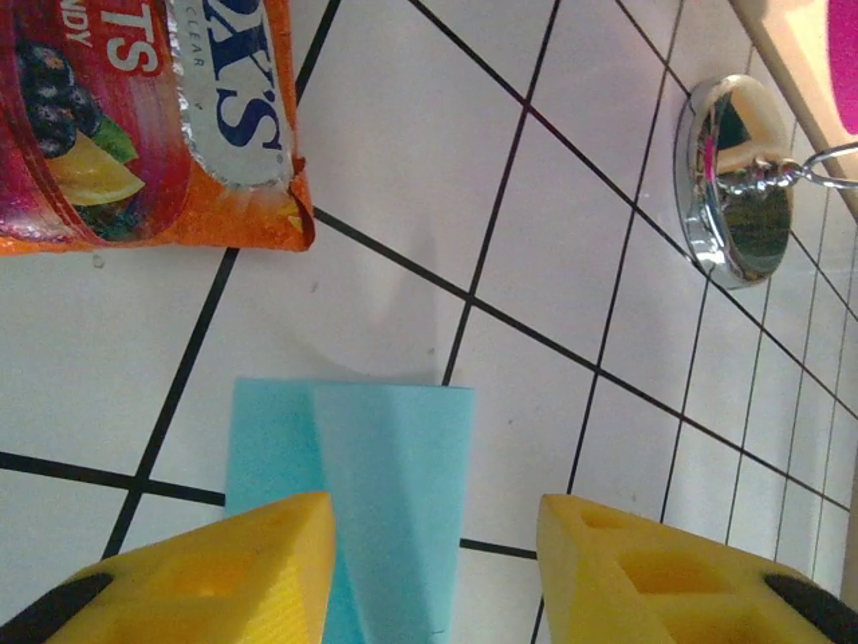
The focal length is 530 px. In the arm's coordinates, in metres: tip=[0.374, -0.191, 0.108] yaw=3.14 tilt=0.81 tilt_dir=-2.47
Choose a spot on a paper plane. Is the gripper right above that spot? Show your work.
Paper plane: at (390, 482)
Going straight down, the gripper lands at: (236, 433)
Error right in the image: about 0.060 m
Error up in the image: about -0.026 m
Image right, in the arm's axes = (cos(yaw), sin(yaw)) = (cos(3.14), sin(3.14)) = (-1.000, 0.002)
Image up, in the arm's axes = (-sin(yaw), cos(yaw)) = (-0.002, -1.000)
Move = error right * image right + error up * image up = 0.060 * (-1.000, 0.002) + (-0.026) * (-0.002, -1.000) = (-0.060, 0.026) m
New position = tip + move = (0.374, -0.191) + (-0.060, 0.026) = (0.314, -0.165) m
Distance to move = sqrt((-0.060)^2 + 0.026^2) = 0.065 m
Lined up (within 0.02 m)? 0.065 >= 0.02, so no
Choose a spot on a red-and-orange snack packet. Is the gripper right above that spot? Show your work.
Red-and-orange snack packet: at (136, 121)
Going straight down, the gripper lands at: (236, 433)
Error right in the image: about -0.035 m
Error up in the image: about 0.084 m
Image right, in the arm's axes = (cos(yaw), sin(yaw)) = (cos(3.14), sin(3.14)) = (-1.000, 0.002)
Image up, in the arm's axes = (-sin(yaw), cos(yaw)) = (-0.002, -1.000)
Move = error right * image right + error up * image up = -0.035 * (-1.000, 0.002) + 0.084 * (-0.002, -1.000) = (0.035, -0.084) m
New position = tip + move = (0.374, -0.191) + (0.035, -0.084) = (0.409, -0.275) m
Distance to move = sqrt(0.035^2 + (-0.084)^2) = 0.091 m
Lined up (within 0.02 m)? 0.091 >= 0.02, so no
